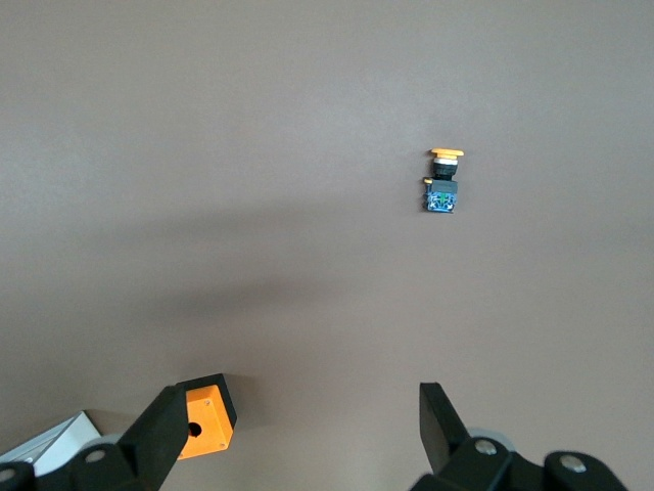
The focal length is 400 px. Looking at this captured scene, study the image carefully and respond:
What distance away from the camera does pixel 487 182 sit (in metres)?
0.514

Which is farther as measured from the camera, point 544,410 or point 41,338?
point 544,410

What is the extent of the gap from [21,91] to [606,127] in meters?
0.734

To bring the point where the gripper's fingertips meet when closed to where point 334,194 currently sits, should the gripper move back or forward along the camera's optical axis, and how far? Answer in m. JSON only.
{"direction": "forward", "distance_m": 0.351}

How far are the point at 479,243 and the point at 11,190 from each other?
61.7 centimetres

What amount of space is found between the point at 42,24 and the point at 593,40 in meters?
0.664

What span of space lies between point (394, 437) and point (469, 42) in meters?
0.551

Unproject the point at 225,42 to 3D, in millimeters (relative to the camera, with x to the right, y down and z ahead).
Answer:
(-126, -247, 474)

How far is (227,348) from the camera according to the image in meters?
0.555

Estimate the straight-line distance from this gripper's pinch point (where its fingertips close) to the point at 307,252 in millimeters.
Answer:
370

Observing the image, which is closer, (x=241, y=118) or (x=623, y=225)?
(x=241, y=118)

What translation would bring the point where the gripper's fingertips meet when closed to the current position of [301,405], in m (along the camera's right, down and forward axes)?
(-0.029, 0.171, 0.412)

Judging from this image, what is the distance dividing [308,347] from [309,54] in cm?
38.3

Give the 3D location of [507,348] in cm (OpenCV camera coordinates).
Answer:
(25.4, 14.5, 56.3)

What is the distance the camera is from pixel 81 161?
50.0 cm

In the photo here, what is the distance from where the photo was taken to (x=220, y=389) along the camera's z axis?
0.543m

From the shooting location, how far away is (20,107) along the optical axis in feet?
1.593

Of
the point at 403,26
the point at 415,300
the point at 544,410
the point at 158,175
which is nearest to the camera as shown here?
the point at 403,26

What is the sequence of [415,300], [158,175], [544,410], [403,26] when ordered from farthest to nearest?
[544,410] > [415,300] > [158,175] > [403,26]

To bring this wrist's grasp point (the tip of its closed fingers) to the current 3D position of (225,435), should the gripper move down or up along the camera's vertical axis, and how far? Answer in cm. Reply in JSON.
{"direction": "down", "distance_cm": 18.8}

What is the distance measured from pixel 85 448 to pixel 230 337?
0.454 m

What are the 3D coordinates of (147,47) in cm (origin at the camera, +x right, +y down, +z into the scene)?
(-22.0, -24.1, 47.4)

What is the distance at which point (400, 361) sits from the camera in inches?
22.21

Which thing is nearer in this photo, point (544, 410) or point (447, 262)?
point (447, 262)

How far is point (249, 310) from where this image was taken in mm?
545

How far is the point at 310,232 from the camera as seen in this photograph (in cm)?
52.4

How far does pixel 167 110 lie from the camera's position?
1.606 ft
